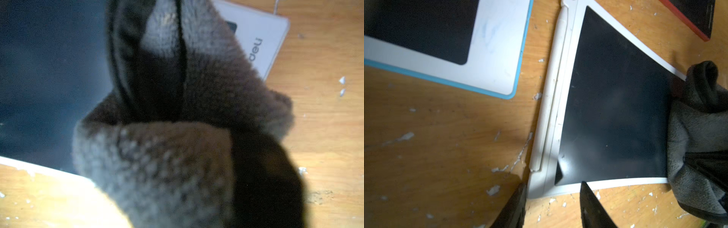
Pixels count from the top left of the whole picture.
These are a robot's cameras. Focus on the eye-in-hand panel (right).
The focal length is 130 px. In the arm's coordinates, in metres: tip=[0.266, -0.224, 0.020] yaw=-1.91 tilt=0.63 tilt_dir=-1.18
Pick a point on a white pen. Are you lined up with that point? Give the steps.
White pen: pixel (553, 78)
Where the gripper would land if lowered vertically: (546, 182)
Offset right in the picture ≈ 0.006 m
Offset up in the picture ≈ 0.076 m
Picture right, in the arm's axes = (cos(yaw), sin(yaw)) = (cos(-1.91), sin(-1.91)) = (-0.333, -0.943)
Picture up, in the arm's axes = (-sin(yaw), cos(yaw)) = (0.943, -0.333)
Move = offset right * picture right + offset up * picture up = 0.006 * (-0.333, -0.943) + 0.076 * (0.943, -0.333) = (0.070, -0.031) m
Goal = tip + move = (0.266, -0.224) + (0.070, -0.031) = (0.336, -0.255) m
Length of the move = sqrt(0.070^2 + (-0.031)^2) = 0.077 m
Lined up (within 0.02 m)? 0.077 >= 0.02, so no
